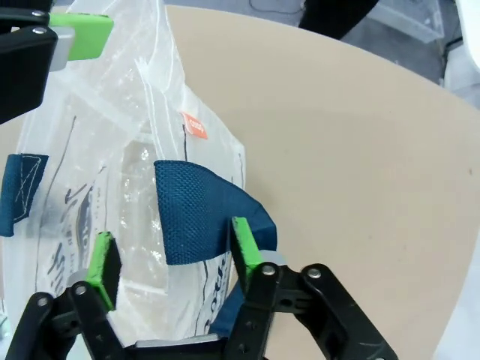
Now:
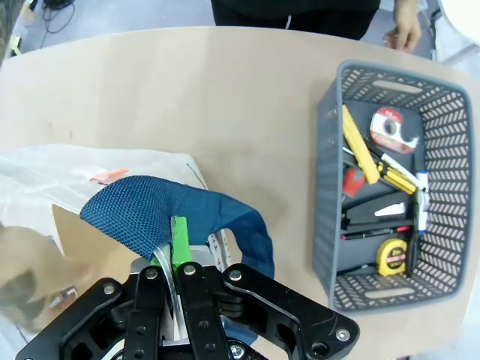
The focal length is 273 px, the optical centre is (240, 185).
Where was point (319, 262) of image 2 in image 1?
hidden
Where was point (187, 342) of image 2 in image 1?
on the gripper
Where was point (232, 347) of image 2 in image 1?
on the gripper
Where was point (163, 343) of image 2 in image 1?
on the gripper
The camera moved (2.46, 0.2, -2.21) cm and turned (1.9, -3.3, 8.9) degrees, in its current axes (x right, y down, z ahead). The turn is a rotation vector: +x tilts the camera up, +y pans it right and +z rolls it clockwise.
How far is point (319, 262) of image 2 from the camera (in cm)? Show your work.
Same point in image 1: hidden, so can't triangulate
Depth ≈ 30.0 cm
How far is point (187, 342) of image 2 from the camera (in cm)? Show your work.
Same point in image 1: it moves with the camera, so can't triangulate
Depth ≈ 7.2 cm
